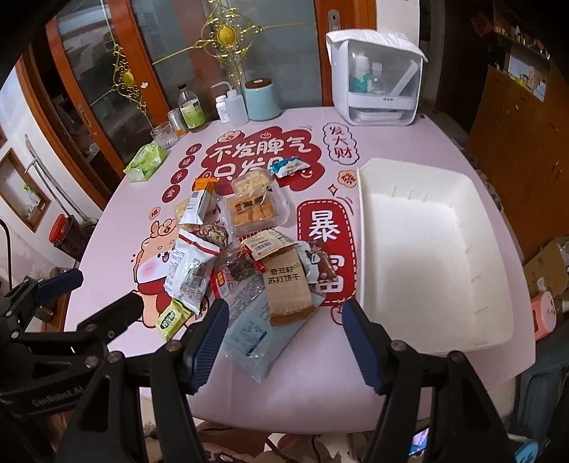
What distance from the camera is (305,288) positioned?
11.41 inches

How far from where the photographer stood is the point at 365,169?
1.154 feet

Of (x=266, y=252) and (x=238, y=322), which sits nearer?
(x=238, y=322)

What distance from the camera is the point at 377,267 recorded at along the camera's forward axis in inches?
12.51

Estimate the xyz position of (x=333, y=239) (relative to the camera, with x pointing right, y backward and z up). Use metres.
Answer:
(0.081, -0.358, 0.010)

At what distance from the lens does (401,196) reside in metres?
0.377

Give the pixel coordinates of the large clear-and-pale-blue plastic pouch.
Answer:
[256, 335]

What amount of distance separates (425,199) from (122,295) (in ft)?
2.141

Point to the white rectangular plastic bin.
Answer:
[491,342]

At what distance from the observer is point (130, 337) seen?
0.301m

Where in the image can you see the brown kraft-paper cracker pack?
(286,289)

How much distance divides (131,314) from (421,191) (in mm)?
463

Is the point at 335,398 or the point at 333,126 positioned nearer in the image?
the point at 335,398

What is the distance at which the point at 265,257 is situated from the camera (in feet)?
1.047

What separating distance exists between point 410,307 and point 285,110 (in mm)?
699

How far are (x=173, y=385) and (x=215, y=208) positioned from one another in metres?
0.403

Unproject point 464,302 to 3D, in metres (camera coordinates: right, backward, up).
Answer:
(0.295, -0.259, -0.093)

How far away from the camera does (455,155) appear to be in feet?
1.479

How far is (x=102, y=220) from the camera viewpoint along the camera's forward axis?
0.494 meters

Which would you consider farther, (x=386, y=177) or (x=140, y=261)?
(x=140, y=261)
